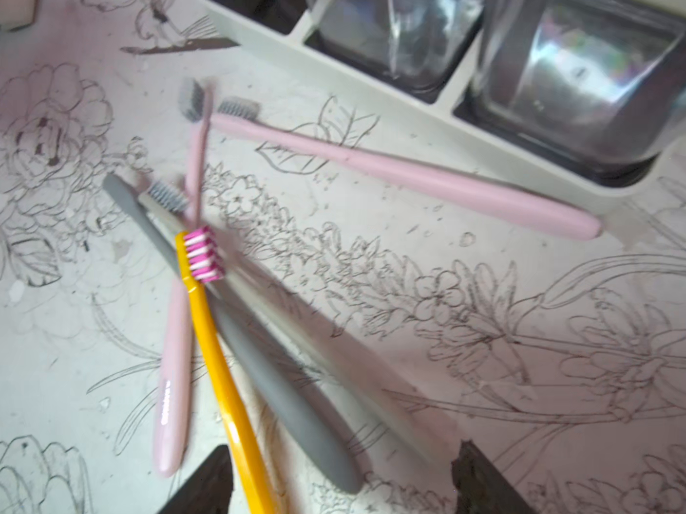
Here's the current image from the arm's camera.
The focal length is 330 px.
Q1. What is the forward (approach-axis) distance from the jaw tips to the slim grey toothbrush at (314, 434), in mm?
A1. 30

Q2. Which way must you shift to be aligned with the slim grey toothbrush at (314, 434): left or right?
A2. left

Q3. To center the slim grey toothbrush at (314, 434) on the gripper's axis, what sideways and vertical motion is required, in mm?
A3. 13 left; 25 down

